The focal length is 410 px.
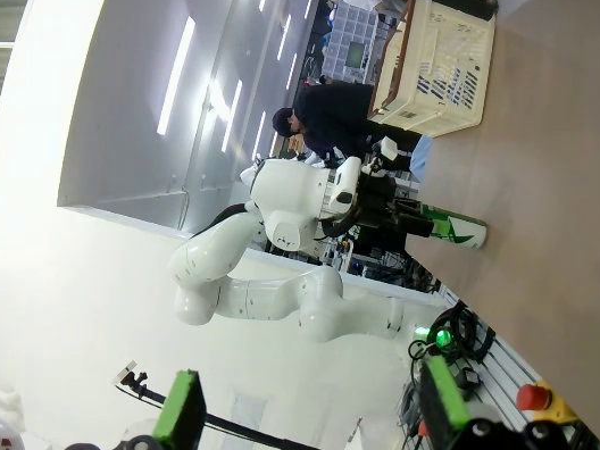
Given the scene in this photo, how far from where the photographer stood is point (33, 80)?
2.33 metres

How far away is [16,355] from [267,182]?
2.42 metres

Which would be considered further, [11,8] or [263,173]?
[11,8]

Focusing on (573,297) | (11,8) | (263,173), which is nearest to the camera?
(573,297)

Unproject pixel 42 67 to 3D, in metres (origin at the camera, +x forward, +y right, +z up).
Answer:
(2.330, -1.755, 1.125)

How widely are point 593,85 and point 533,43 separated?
0.815 ft

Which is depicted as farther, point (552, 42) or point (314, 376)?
point (314, 376)

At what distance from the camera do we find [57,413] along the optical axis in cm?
204.7

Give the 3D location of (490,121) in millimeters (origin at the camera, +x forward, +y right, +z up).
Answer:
(811, 412, 226)

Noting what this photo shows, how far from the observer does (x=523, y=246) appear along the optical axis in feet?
1.92

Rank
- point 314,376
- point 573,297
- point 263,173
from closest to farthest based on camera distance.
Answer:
point 573,297
point 263,173
point 314,376

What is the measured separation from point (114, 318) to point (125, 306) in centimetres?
10.6

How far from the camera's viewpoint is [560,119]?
51.8cm

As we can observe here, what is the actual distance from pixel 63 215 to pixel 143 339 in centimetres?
83.7

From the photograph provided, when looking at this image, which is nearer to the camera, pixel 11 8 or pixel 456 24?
pixel 456 24

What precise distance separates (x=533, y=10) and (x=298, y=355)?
5.403ft

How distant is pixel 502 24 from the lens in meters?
0.78

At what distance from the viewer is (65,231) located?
204.2 centimetres

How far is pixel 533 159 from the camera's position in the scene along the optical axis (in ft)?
1.95

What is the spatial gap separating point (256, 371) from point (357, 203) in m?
1.46

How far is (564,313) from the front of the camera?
0.43 meters

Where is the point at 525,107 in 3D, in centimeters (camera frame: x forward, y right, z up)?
(64.9, 40.8, 21.4)

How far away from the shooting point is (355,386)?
181.1 cm
